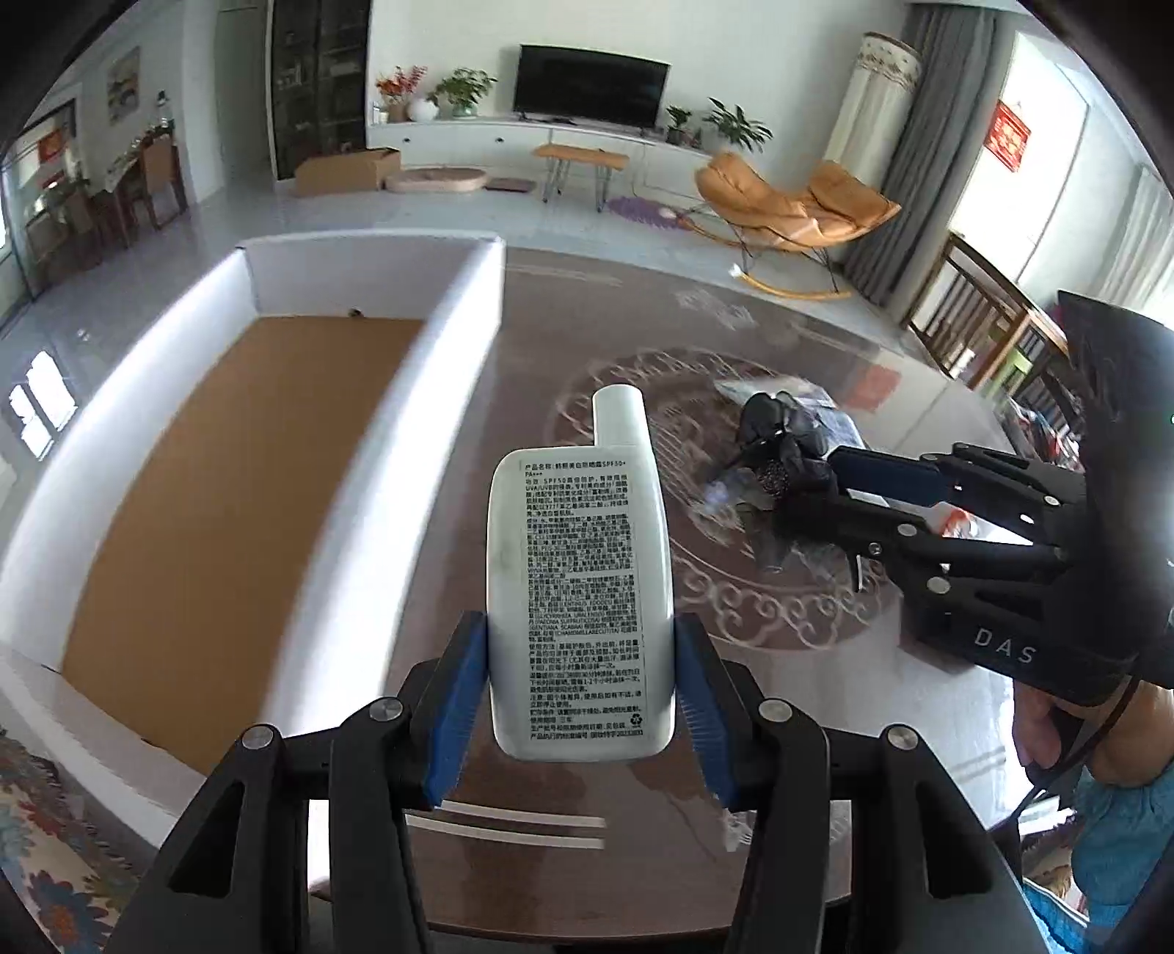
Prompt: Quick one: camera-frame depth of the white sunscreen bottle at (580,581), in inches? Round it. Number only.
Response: 5

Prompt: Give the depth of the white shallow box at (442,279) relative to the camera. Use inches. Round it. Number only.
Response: 15

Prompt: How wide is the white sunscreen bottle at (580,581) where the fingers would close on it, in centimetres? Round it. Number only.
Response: 5

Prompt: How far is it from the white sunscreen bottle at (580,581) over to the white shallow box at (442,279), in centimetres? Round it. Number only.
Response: 39

